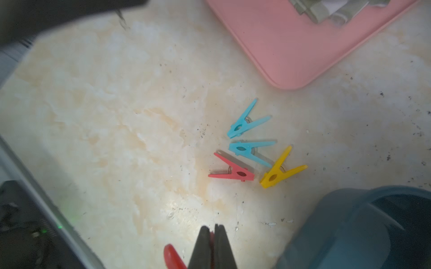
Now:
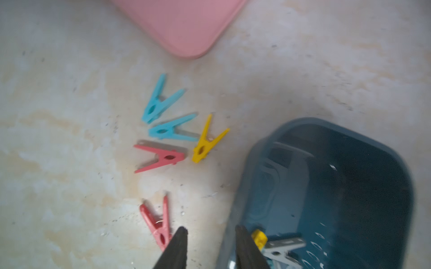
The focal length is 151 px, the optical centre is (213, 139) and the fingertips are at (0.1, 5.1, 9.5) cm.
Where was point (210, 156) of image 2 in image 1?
[278, 185]
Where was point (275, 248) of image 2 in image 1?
out of view
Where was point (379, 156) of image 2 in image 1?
out of view
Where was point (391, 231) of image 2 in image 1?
out of view
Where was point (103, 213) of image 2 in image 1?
[174, 199]
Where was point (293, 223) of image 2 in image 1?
out of view
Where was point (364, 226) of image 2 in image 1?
out of view
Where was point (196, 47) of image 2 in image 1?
[291, 82]
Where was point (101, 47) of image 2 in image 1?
[211, 68]
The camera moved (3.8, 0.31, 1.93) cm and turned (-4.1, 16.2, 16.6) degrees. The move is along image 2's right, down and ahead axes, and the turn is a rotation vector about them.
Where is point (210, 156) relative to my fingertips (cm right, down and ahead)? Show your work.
Same point in image 1: (278, 185)
Lens distortion: small
Corrected for the turn = (278, 185) rotated by (4.1, -16.2, -16.6) degrees = (239, 158)
Shift in x = 239 - 210 = 29 px
Pixels from centre = 239 - 213 = 26 px
Depth = (focal length · move right - pixels from centre · move ahead) / shift = (151 · 3.8 - 26 · 1.93) / 29 = (573.8 - 50.18) / 29 = 523.62 / 29 = 18.1 cm
Right of the camera = (x - centre x) · depth / focal length = (210 - 213) · 18.1 / 151 = -0.4 cm
Down from the camera = (y - centre y) · depth / focal length = (156 - 139) · 18.1 / 151 = 2.0 cm
From the fingertips = (right, down, depth) - fingertips = (-0.4, 2.0, 18.1) - (0.1, 5.1, 9.5) = (-0.5, -3.1, 8.6) cm
If I closed now, would that point be between the fingertips? no
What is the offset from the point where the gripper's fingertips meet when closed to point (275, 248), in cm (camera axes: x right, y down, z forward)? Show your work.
Same point in image 1: out of view, so can't triangulate
Depth ≈ 18.1 cm
Right of the camera ≈ 7.6 cm
Down from the camera ≈ 12.2 cm
From the fingertips = (right, down, depth) - fingertips = (7.6, 12.2, 18.1) - (0.1, 5.1, 9.5) = (7.5, 7.1, 8.6) cm
If I closed now, would that point be between the fingertips? no
